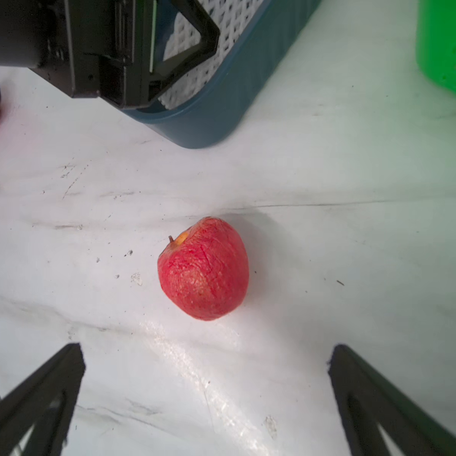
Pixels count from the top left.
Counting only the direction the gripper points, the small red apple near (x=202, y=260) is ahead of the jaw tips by 57 millimeters.
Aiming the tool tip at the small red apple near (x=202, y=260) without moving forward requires 3 millimeters to the left and 4 millimeters up.
